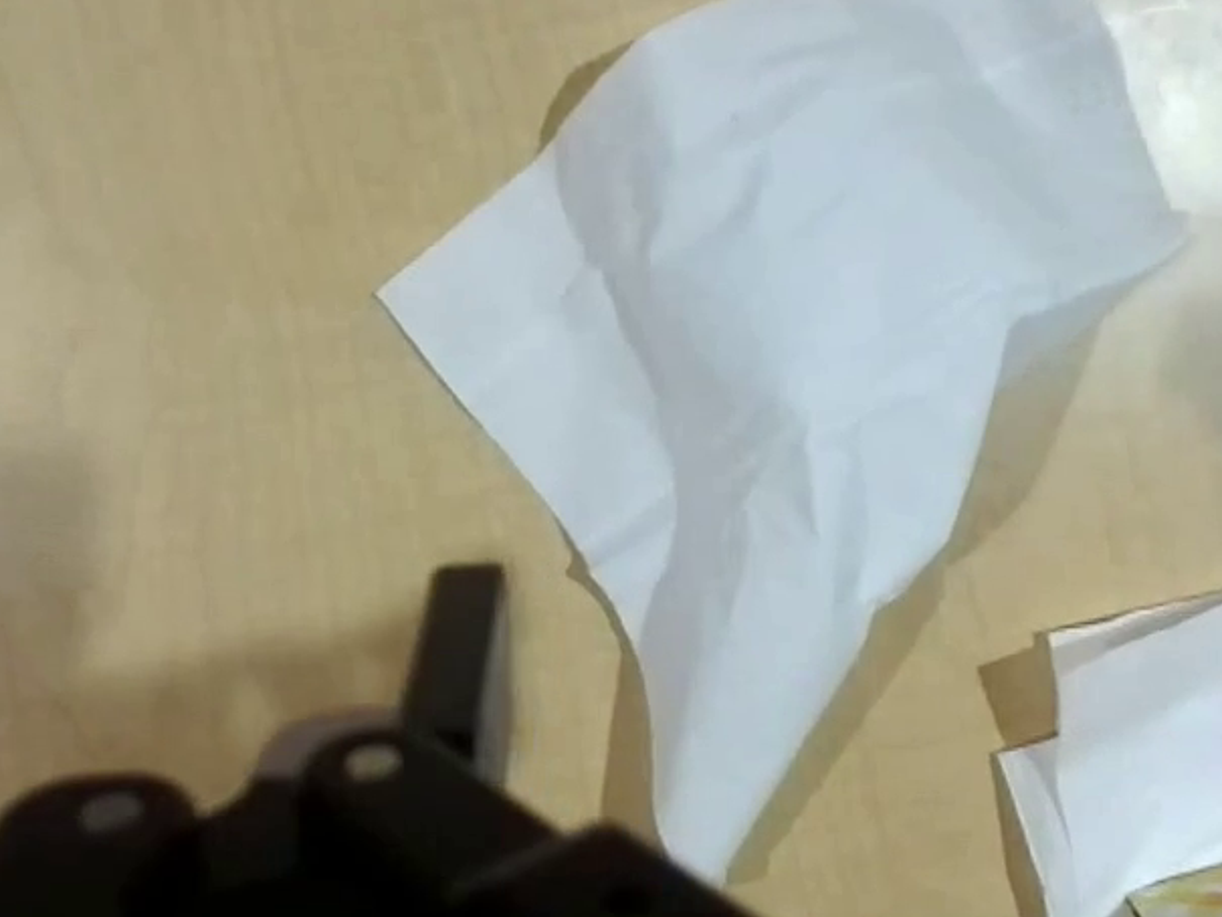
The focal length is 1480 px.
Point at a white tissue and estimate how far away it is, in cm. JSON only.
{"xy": [833, 211], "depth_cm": 31.5}
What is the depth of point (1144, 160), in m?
0.352
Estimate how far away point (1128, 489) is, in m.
0.361
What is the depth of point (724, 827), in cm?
33.7
